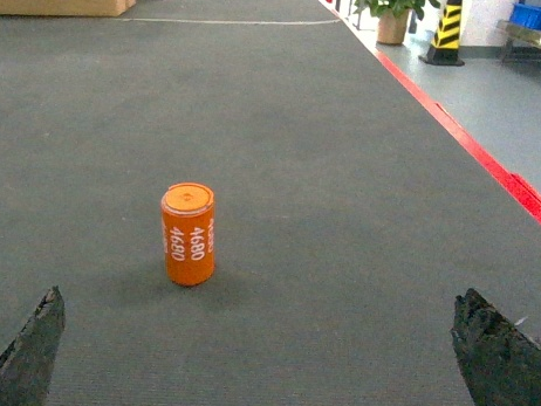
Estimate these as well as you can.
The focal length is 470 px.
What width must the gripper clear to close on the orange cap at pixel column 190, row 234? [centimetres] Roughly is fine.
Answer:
Close to 4 centimetres.
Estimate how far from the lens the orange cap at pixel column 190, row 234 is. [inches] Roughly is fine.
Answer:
About 15 inches from the camera.
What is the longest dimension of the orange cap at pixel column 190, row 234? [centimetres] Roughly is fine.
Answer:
I make the orange cap at pixel column 190, row 234 about 9 centimetres.
